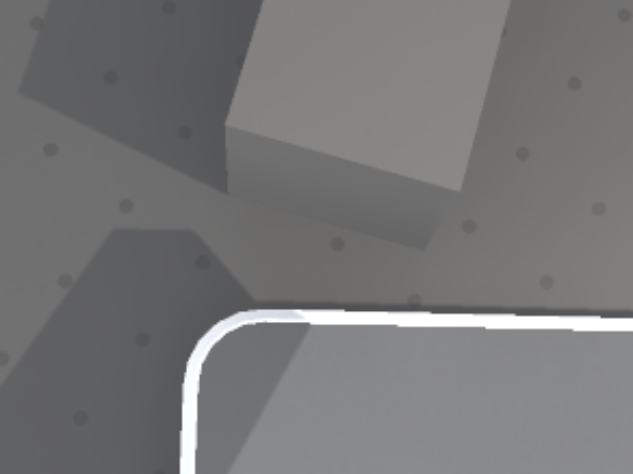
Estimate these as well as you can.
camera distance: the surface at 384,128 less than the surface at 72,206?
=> yep
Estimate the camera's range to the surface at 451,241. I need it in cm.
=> 20.2 centimetres
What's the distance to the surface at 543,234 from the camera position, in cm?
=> 20.2 centimetres
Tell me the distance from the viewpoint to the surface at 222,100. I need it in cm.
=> 20.4 centimetres
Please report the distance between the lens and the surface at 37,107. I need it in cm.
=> 20.3 centimetres
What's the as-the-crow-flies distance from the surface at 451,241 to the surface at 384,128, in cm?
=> 3.8 centimetres
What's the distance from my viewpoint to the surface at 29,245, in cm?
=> 19.8 centimetres
